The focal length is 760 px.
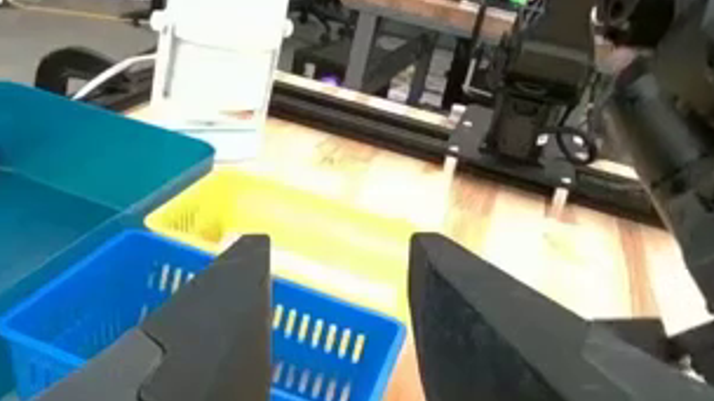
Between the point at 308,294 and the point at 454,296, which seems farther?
the point at 308,294

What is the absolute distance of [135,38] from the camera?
3664 mm

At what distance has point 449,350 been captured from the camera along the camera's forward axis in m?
0.091

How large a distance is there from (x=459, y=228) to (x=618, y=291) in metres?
0.128

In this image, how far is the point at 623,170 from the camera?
2.706 feet

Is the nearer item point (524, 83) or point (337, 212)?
point (337, 212)

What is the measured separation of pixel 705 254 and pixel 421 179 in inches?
15.29

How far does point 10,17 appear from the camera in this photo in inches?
152.94

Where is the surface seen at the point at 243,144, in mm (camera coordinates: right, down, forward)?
(-104, -52, 683)

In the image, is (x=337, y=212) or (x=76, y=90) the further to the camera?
(x=76, y=90)

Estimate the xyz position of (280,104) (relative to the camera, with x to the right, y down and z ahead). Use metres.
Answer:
(-0.084, -0.105, 0.820)

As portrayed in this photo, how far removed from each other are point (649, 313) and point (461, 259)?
0.524m

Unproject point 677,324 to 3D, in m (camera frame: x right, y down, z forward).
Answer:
(0.226, 0.087, 0.574)

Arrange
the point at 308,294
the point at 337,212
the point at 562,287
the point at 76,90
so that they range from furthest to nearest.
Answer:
the point at 76,90
the point at 562,287
the point at 337,212
the point at 308,294

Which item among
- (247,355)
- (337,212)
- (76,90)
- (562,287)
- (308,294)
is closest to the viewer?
(247,355)

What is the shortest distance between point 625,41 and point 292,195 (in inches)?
8.49

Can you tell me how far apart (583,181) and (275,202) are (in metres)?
0.390

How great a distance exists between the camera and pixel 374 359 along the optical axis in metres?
0.366

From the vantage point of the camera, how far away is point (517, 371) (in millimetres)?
74

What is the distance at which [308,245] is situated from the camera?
1.634ft

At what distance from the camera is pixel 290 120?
809mm

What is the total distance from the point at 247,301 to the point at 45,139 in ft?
1.629

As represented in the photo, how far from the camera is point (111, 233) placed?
1.238ft
